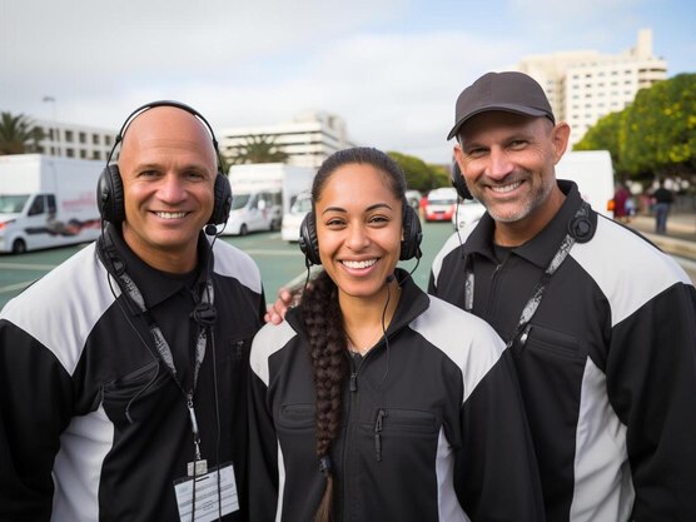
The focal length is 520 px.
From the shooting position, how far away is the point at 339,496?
5.69ft

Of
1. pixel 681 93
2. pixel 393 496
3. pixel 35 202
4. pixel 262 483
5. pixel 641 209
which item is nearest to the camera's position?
pixel 393 496

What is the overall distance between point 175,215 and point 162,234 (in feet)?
0.30

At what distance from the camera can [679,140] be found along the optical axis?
89.9 feet

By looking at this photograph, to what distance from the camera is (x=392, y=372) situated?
178 centimetres

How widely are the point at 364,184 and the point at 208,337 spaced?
0.88 m

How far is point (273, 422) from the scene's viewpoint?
1.94 metres

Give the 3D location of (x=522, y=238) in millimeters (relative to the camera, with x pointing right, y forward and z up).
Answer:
(715, 2157, 92)

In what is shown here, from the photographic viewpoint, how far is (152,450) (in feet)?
6.34

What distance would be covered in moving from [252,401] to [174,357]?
0.34 meters

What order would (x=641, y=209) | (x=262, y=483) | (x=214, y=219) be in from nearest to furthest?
(x=262, y=483), (x=214, y=219), (x=641, y=209)

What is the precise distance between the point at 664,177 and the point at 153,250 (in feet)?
149

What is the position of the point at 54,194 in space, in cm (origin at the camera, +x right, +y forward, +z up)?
(-1040, 1848, 235)

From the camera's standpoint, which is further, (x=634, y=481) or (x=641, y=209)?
(x=641, y=209)

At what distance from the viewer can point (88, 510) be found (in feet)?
6.32

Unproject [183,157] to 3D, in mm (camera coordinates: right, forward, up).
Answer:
(-645, 2049, 407)

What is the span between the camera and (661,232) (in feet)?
64.7

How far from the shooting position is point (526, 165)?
2.03 meters

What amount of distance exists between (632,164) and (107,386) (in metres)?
38.7

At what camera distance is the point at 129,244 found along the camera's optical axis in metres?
2.15

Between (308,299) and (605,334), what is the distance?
42.8 inches

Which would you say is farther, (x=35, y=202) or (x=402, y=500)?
(x=35, y=202)

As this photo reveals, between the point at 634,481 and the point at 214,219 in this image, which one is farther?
the point at 214,219
